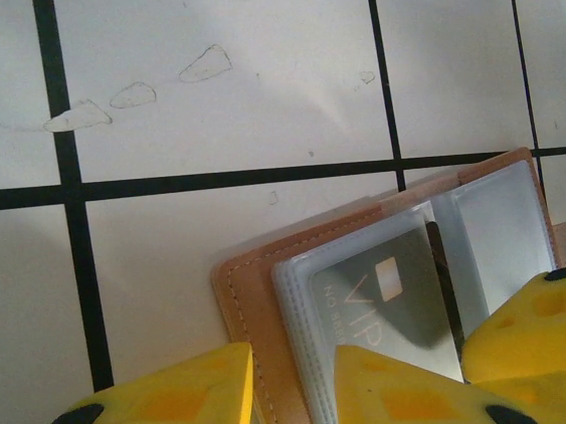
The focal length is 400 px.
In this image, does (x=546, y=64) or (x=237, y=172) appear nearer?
(x=237, y=172)

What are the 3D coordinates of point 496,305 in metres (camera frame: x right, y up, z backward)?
(0.077, -0.034, -0.141)

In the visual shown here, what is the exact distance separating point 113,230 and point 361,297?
0.065m

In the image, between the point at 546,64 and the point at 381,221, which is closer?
the point at 381,221

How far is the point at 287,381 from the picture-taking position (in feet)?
0.329

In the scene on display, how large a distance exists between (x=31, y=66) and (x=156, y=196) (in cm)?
3.5

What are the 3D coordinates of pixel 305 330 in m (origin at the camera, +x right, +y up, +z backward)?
(0.006, -0.030, -0.101)

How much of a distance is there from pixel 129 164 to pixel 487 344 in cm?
10.8

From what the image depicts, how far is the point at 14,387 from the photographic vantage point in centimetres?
7.4

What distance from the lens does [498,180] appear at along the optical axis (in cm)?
15.3

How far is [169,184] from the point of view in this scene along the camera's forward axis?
0.306 ft

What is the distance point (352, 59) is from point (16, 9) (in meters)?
0.091

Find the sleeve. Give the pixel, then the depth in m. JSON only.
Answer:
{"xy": [389, 297], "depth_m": 0.114}

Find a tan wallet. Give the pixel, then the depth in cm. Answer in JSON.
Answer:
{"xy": [253, 308], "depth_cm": 9.8}

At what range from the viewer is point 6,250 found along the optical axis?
0.247 ft

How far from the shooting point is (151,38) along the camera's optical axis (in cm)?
9.4

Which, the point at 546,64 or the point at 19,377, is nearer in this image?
the point at 19,377

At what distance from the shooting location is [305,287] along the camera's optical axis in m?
0.101

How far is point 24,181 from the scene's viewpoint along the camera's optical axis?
7.8 centimetres
